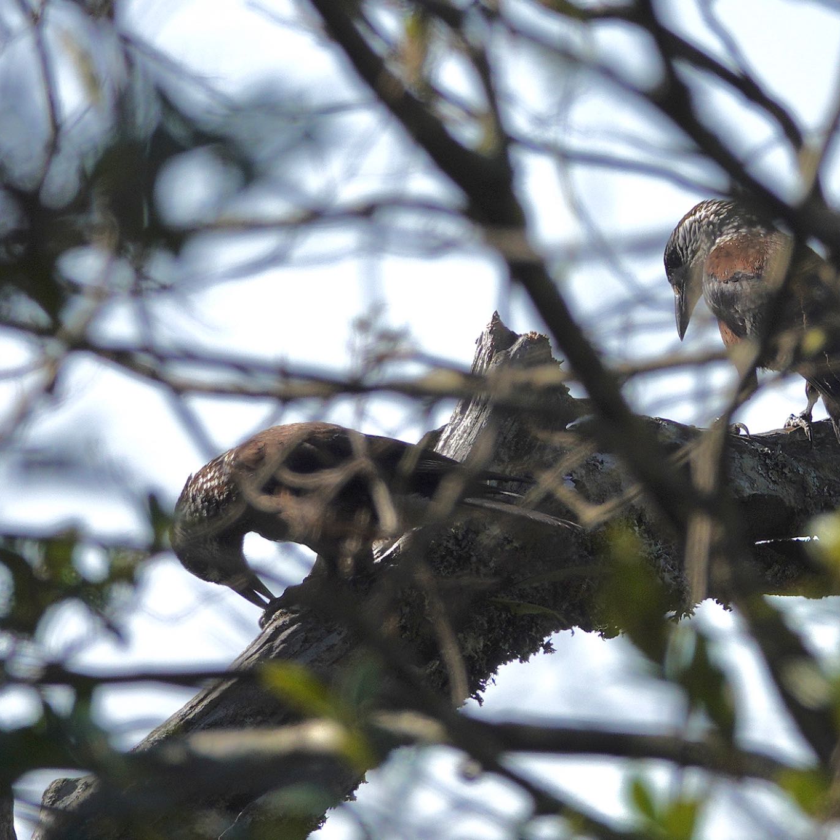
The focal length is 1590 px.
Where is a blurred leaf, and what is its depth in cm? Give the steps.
Pixel: (634, 594)
Opposite edges: (612, 525), (655, 663)
Size in the image = √((655 − 612)² + (663 − 525)²) = 145 px
Actual size ≈ 4.6 cm
Distance = focal length × actual size ÷ size in the image = 1590 × 4.6 ÷ 145 = 50.4 cm
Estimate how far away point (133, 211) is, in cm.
58.1
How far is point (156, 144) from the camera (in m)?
0.593
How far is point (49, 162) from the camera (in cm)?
58.1
